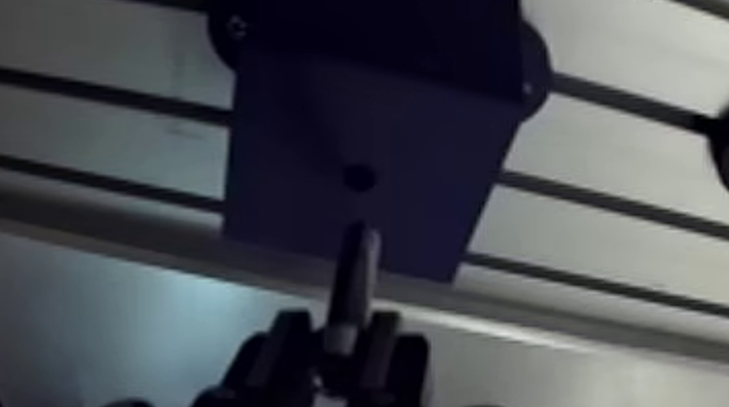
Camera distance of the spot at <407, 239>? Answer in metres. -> I'd estimate 0.235 metres.
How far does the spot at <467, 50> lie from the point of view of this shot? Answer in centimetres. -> Around 20.9 centimetres.
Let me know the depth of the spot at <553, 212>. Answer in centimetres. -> Roughly 31.8 centimetres.
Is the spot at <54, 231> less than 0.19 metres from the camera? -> nope
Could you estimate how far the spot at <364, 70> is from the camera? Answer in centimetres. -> Looks like 19.6 centimetres.
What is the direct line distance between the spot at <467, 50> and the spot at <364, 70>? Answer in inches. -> I'd say 1.2 inches.
